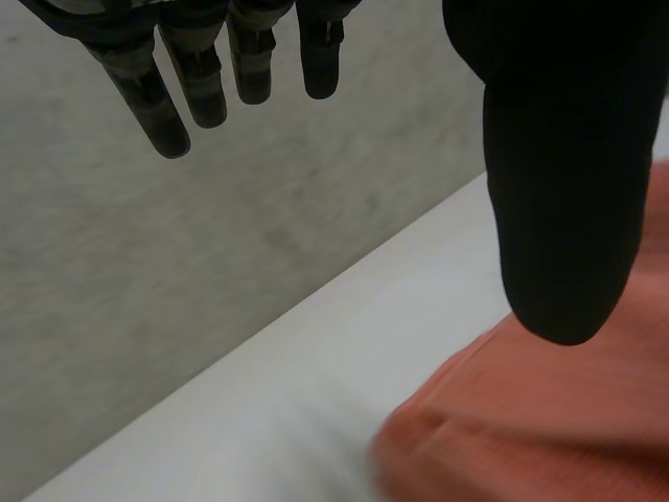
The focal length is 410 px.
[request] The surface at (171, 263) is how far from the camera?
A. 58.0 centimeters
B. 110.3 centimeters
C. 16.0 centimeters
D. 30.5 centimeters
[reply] A. 58.0 centimeters
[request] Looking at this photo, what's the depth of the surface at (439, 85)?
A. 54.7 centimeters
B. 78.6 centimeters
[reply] B. 78.6 centimeters
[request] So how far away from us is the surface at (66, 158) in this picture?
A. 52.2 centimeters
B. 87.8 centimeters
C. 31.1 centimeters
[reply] A. 52.2 centimeters
